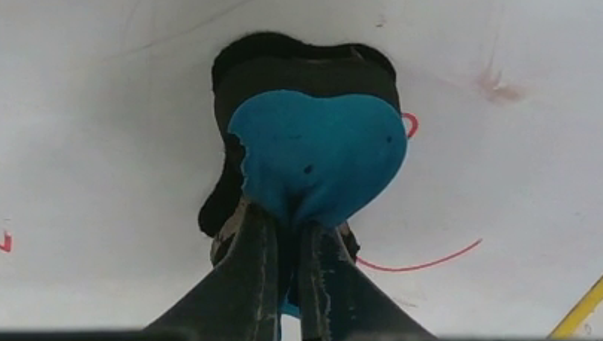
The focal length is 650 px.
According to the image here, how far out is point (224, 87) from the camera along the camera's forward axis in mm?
121

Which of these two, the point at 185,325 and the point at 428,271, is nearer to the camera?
the point at 185,325

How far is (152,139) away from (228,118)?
0.04 metres

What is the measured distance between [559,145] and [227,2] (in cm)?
8.6

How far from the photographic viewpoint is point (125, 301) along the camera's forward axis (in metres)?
0.20

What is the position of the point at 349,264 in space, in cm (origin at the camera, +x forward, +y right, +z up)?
(10.8, 0.8, -1.6)

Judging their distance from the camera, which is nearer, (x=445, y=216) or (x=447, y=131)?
(x=447, y=131)

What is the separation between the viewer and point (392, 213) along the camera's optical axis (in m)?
0.17

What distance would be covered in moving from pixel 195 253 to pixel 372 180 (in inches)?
3.05

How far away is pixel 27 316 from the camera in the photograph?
19.9 centimetres

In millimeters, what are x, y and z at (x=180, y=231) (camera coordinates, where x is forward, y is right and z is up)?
(176, -33, -16)

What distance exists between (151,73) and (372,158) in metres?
0.05

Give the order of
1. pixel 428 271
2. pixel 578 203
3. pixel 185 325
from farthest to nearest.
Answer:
pixel 428 271
pixel 578 203
pixel 185 325

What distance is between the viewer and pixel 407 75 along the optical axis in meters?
0.14

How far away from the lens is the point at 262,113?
11.5 centimetres

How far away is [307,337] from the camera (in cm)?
7.8

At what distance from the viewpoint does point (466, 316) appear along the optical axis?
20.9 cm

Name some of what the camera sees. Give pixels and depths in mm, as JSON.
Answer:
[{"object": "blue eraser", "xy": [317, 151], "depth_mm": 120}]
